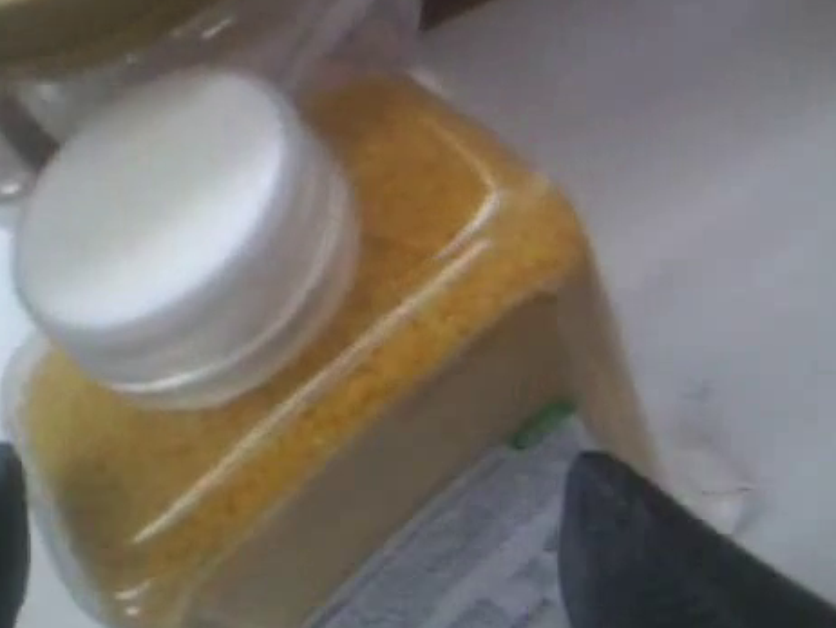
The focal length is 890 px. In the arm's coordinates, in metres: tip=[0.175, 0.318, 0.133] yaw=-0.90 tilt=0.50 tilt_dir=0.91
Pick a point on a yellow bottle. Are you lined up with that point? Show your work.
Yellow bottle: at (315, 397)
Going straight down, the gripper lands at: (290, 514)
Error right in the picture: about 0.004 m
Error up in the picture: about 0.016 m
Picture right, in the arm's axes = (cos(yaw), sin(yaw)) = (cos(-0.90), sin(-0.90)) = (0.622, -0.783)
Picture up, in the arm's axes = (-sin(yaw), cos(yaw)) = (0.783, 0.622)
Move = error right * picture right + error up * picture up = 0.004 * (0.622, -0.783) + 0.016 * (0.783, 0.622) = (0.015, 0.007) m
Target = tip + move = (0.175, 0.318) + (0.015, 0.007) = (0.190, 0.325) m
Length of the move = sqrt(0.015^2 + 0.007^2) = 0.017 m
Lined up (within 0.02 m)? 0.017 < 0.02, so yes
